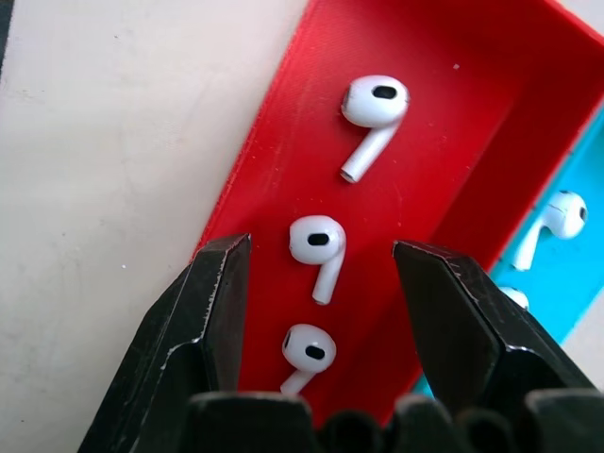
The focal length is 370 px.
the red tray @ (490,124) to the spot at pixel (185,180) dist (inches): 3.9
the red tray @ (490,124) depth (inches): 4.6
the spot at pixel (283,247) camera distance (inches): 4.7
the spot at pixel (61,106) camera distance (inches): 4.2
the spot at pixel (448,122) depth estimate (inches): 4.6
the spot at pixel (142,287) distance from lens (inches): 4.8
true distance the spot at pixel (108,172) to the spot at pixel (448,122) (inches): 4.2
